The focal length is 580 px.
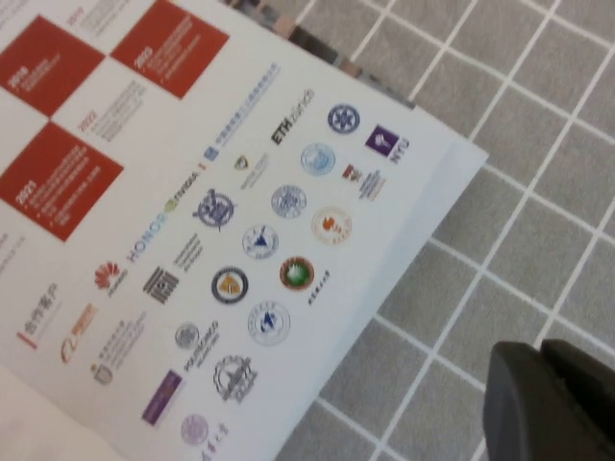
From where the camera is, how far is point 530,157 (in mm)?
327

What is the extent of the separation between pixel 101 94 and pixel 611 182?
0.282 metres

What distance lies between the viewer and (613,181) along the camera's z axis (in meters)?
0.322

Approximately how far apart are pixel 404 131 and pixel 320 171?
0.175 ft

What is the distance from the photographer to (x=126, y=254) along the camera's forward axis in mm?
287

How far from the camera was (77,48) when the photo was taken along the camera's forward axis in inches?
12.77

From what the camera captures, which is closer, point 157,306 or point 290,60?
point 157,306

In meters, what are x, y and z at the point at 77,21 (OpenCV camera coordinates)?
(-0.128, -0.123, 0.331)

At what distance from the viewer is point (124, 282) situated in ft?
0.930

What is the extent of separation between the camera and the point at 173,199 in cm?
29.6

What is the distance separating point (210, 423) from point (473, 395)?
0.130 m

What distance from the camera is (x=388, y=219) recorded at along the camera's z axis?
30.1 cm

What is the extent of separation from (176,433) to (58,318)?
80mm

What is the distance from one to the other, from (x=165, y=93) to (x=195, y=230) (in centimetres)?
8.2

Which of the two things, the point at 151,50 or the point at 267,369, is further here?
the point at 151,50

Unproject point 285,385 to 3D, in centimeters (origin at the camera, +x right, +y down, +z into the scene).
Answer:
(-0.8, 6.9, 27.3)

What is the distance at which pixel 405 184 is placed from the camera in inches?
12.10

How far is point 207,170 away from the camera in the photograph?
0.993 feet

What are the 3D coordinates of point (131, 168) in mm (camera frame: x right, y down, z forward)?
(-89, -36, 300)

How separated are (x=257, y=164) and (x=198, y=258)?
5.8 cm
